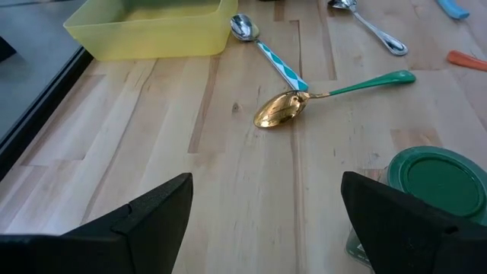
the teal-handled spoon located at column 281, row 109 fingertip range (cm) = 18.2
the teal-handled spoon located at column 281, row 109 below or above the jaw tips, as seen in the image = above
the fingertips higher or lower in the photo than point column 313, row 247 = higher
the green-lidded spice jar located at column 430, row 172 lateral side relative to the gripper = right
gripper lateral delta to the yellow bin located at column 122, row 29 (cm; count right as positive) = -19.2
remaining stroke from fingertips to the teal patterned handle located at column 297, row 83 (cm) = 21.2
